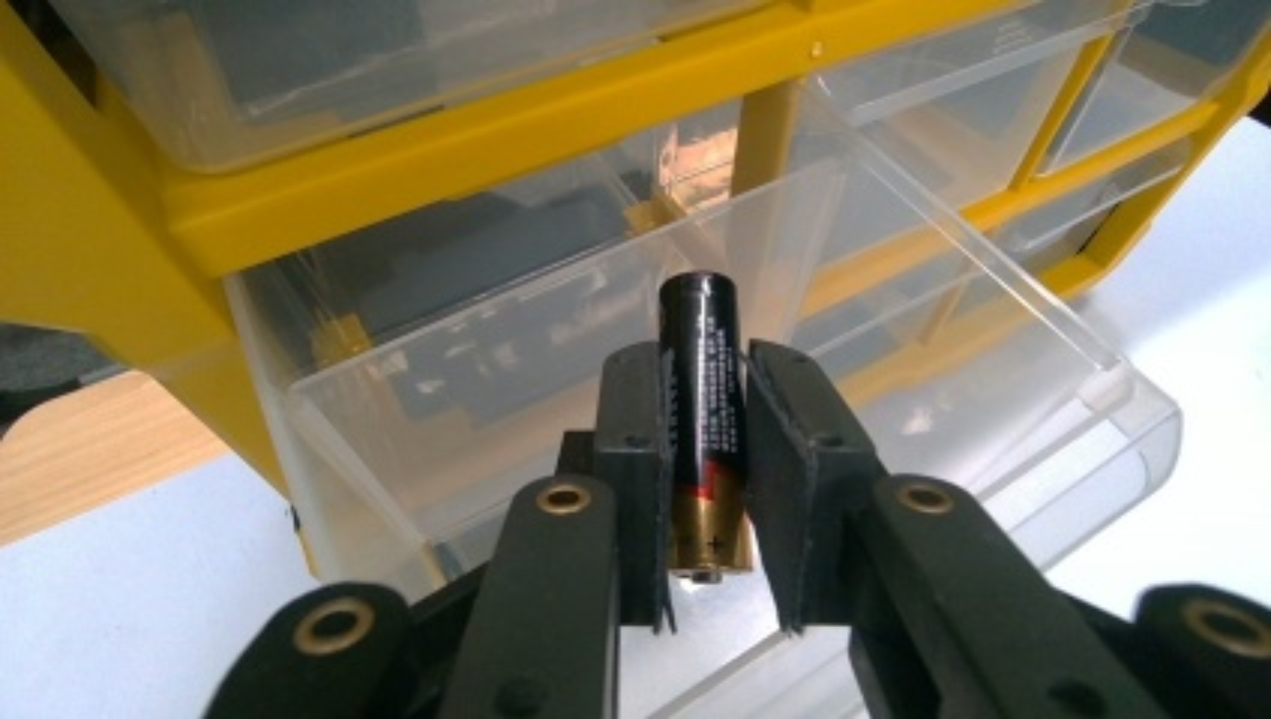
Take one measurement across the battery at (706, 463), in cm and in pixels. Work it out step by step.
Physical size ≈ 4.9 cm
Opposite edges: (698, 273), (711, 581)
Size in pixels = √((711 − 698)² + (581 − 273)²) = 308 px
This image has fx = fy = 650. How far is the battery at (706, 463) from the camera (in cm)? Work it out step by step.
Depth = focal length × physical size / size in pixels = 650 × 4.9 / 308 = 10.3 cm
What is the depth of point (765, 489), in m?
0.09
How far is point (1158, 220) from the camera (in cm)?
40.1
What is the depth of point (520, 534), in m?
0.07
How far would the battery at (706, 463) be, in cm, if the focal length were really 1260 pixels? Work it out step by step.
Depth = focal length × physical size / size in pixels = 1260 × 4.9 / 308 = 20.0 cm
